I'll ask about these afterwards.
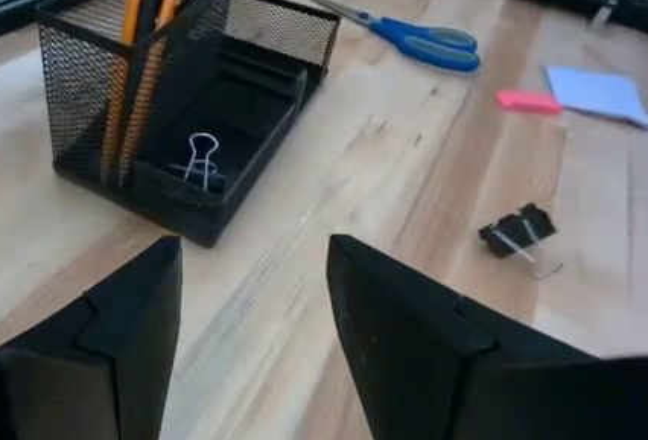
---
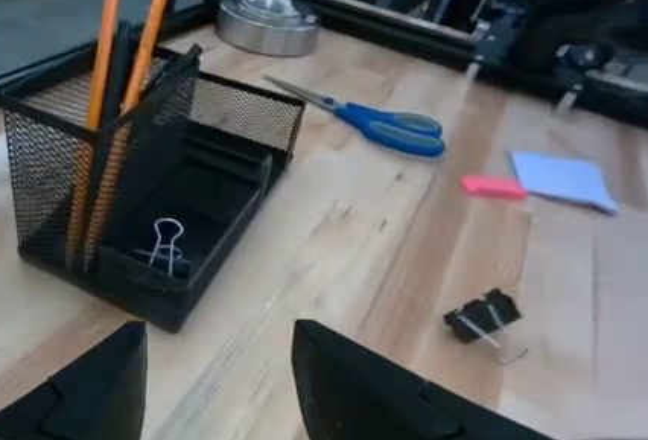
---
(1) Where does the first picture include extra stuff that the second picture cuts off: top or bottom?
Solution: bottom
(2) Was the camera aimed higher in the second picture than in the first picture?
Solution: yes
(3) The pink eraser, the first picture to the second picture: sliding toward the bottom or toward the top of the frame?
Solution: toward the bottom
